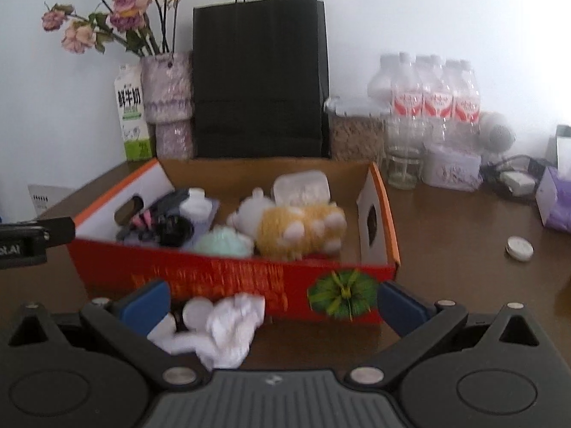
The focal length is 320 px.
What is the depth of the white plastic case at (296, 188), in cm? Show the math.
True size: about 6.6 cm
Endpoints: (272, 191), (328, 185)
Size in pixels = sqrt((328 - 272)^2 + (191 - 185)^2) = 56 px
Depth = focal length * true size / size in pixels = 320 * 6.6 / 56 = 37.7 cm
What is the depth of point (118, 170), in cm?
66.7
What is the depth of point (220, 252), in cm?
27.8
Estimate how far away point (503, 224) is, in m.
0.391
